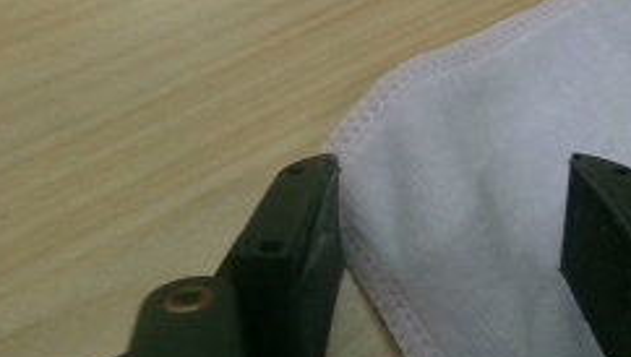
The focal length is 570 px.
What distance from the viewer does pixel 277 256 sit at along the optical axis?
0.07 meters

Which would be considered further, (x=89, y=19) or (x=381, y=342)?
(x=89, y=19)

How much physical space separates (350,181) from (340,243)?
0.041ft

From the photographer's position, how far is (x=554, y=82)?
13.2 centimetres

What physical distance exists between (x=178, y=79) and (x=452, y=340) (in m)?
0.08

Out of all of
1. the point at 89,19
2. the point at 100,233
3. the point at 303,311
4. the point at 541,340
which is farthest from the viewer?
the point at 89,19

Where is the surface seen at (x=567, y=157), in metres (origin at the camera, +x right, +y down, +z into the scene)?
(0.055, -0.005, 0.118)

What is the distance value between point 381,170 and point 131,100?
5.8cm

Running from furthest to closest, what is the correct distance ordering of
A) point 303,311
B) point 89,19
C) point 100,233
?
point 89,19
point 100,233
point 303,311

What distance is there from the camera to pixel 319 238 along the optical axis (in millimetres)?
82

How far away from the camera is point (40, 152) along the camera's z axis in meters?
0.12

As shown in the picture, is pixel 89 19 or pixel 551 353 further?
pixel 89 19

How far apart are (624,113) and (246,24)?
0.10 meters

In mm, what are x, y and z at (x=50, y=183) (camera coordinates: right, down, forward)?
(-51, 1, 118)

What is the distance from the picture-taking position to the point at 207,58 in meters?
0.13

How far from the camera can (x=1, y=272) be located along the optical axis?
110 millimetres

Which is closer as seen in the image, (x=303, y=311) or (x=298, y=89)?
(x=303, y=311)

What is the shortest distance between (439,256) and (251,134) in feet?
0.17

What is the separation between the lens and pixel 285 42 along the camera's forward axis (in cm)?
13.7

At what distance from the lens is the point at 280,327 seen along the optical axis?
7.3 cm

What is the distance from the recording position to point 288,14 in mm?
141

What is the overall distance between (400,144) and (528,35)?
6.2 centimetres

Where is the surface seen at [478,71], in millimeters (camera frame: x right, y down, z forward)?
(38, -25, 127)
